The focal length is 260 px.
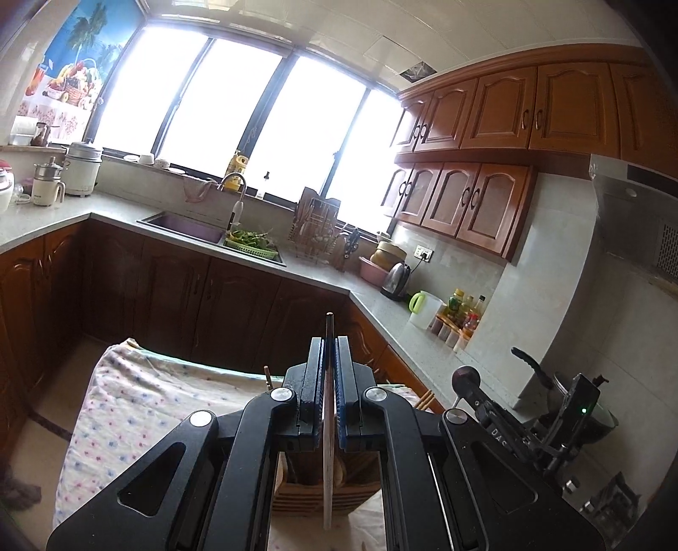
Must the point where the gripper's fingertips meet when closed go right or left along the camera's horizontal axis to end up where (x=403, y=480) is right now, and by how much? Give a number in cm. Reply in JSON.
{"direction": "right", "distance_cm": 1.8}

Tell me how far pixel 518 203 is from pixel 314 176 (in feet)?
4.672

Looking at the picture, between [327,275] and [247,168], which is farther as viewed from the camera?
[247,168]

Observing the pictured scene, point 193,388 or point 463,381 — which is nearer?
point 463,381

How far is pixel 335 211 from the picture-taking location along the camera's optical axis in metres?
1.601

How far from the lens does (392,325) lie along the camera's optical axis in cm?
108.7

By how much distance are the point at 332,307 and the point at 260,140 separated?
1277 mm

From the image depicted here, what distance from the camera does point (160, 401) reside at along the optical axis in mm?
351

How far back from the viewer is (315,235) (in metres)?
1.606

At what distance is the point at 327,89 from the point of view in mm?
1642

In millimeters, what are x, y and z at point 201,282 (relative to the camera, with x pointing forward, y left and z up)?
(1147, 592, -21)

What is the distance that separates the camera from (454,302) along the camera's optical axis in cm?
128.1

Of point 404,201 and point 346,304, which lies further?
point 404,201

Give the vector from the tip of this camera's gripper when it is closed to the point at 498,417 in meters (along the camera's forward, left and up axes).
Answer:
(0.035, -0.149, -0.086)

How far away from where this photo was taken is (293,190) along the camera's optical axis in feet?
6.015

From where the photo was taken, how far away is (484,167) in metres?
1.015

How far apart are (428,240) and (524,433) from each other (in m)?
1.676

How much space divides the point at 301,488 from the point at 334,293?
44.77 inches

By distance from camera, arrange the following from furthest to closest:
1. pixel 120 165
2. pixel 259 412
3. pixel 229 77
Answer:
pixel 229 77 > pixel 120 165 > pixel 259 412

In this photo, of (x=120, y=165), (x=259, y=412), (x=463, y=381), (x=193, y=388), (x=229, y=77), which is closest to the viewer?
(x=259, y=412)

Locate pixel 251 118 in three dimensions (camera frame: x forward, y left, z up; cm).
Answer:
(156.9, 53.0, 114.6)

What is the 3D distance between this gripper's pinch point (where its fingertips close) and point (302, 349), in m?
1.348

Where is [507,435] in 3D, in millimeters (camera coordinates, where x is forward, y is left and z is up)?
(142, -144, -124)

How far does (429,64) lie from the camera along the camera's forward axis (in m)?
1.143

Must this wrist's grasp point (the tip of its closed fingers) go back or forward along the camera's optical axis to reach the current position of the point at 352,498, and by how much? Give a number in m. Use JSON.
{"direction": "forward", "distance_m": 0.126}

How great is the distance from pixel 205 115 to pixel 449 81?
5.478 ft

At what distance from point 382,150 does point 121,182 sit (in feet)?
6.406
